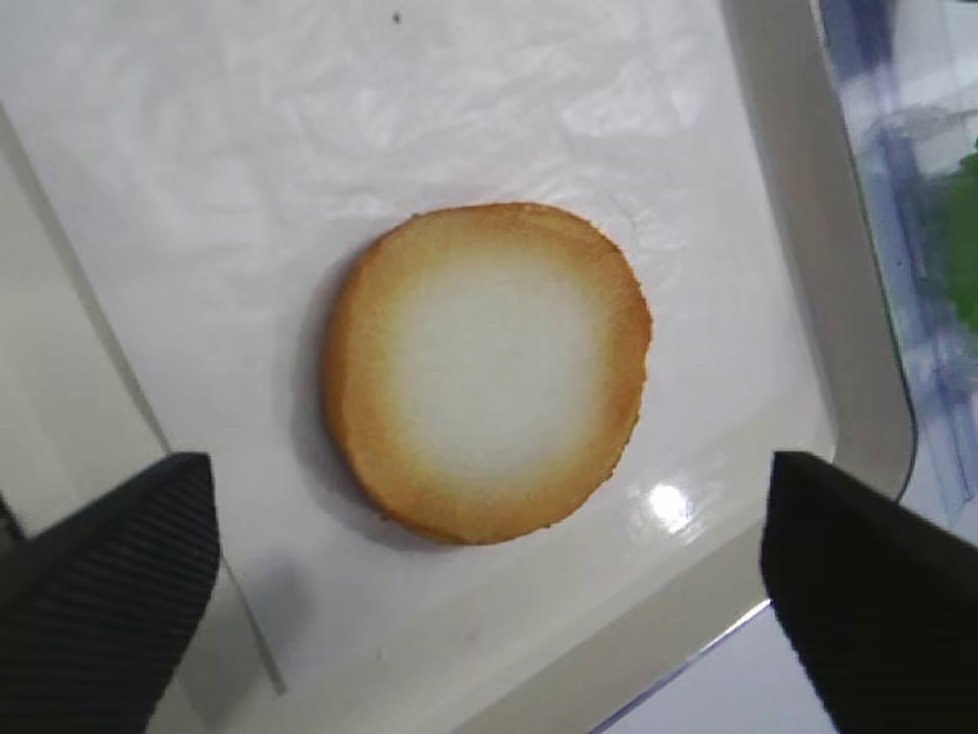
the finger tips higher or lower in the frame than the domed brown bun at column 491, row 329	lower
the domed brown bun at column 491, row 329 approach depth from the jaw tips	9.8 cm
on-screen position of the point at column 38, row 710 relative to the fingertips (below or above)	below
